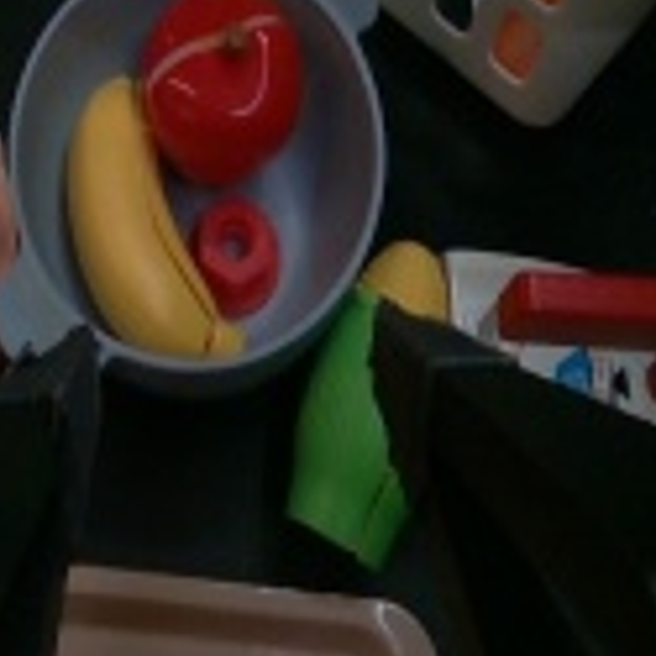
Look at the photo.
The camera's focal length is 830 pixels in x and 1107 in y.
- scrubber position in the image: Not found.
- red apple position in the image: x=228, y=76
